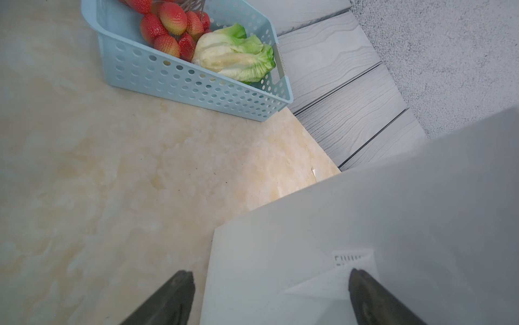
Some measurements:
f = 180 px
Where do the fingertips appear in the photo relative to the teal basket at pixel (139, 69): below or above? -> below
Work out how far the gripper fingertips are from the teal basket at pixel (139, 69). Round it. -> roughly 0.24 meters
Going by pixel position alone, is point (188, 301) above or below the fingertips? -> below
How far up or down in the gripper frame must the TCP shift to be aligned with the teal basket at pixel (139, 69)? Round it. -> 0.09 meters up
